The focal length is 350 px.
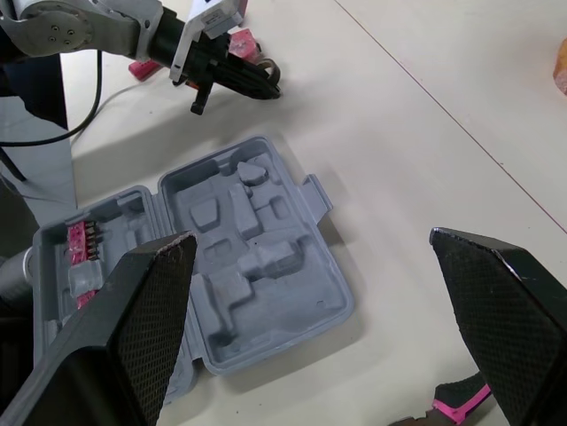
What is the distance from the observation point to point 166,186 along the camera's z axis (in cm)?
34.7

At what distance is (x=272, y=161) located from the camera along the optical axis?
343mm

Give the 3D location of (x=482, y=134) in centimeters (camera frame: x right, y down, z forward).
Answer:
(19.9, -7.9, 34.6)

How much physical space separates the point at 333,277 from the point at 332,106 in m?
0.204

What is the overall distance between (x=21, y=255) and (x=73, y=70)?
275 mm

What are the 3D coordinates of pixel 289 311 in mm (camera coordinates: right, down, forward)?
(3, 80, 279)

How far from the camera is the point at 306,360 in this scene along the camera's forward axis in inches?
10.33

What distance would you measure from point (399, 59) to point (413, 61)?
17 millimetres

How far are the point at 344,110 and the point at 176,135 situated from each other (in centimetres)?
19.5

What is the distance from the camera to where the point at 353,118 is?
1.240 feet

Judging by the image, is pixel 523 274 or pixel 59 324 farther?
pixel 59 324

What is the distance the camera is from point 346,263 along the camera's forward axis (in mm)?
297

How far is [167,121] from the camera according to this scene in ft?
1.367

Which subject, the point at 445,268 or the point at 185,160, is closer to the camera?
the point at 445,268

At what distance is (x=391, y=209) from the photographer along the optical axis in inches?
12.47

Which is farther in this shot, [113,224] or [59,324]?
[113,224]

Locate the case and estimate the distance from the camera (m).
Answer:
[258, 257], 0.293 m

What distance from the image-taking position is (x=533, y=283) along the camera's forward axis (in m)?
0.066
